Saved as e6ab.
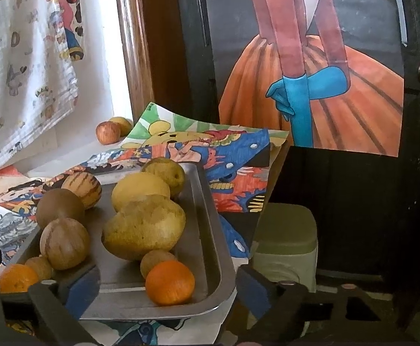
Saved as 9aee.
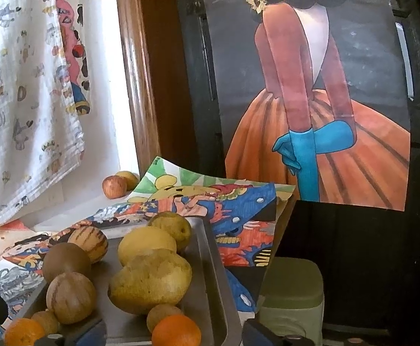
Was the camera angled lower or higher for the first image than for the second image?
Lower
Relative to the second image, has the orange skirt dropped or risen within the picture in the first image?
Risen
